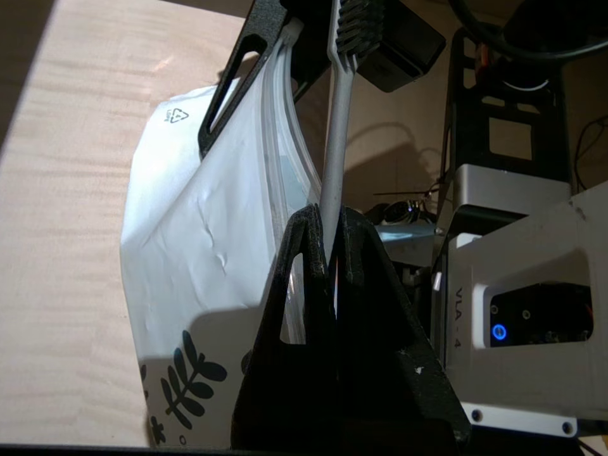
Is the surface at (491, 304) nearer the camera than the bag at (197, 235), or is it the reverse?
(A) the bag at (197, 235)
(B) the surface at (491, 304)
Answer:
A
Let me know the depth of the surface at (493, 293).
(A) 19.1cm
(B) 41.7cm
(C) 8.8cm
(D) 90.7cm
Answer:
B
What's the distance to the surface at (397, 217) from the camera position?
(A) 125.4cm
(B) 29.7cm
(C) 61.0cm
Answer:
C
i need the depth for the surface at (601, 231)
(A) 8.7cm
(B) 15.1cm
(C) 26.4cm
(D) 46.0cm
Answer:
C
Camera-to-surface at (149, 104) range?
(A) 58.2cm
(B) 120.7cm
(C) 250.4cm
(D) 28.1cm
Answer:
D
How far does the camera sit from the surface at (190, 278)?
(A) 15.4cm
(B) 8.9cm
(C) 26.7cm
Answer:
A
